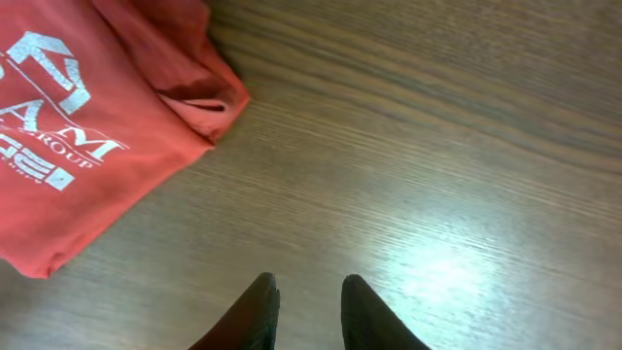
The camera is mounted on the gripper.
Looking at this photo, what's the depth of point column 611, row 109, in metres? 0.181
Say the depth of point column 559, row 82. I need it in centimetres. 17.8
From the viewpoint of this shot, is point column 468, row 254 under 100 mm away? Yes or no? No
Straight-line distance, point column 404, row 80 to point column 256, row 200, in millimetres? 120
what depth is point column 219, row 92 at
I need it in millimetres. 177
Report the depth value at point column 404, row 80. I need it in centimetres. 18.2
